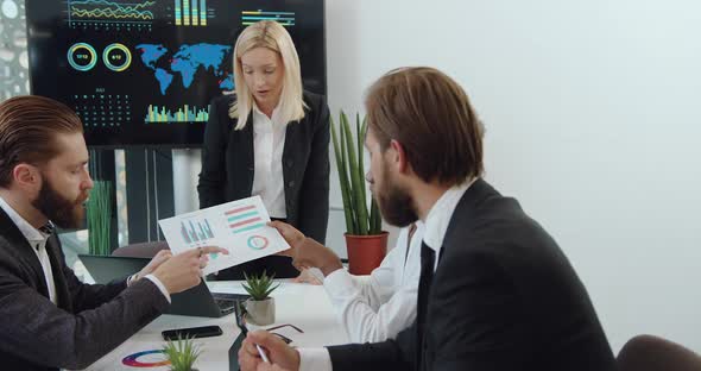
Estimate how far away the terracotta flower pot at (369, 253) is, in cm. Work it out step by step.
Opposite edges: (346, 246), (387, 246)
Actual span across the view ≈ 19.9 cm
Span in pixels = 387 − 346 = 41 px
Focal length ≈ 710 px
Depth = focal length × actual span / span in pixels = 710 × 19.9 / 41 = 344.6 cm
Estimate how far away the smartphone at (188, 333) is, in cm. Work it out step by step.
Opposite edges: (162, 336), (222, 330)
Actual span across the view ≈ 16.6 cm
Span in pixels = √((222 − 162)² + (336 − 330)²) = 60 px
Depth = focal length × actual span / span in pixels = 710 × 16.6 / 60 = 196.4 cm
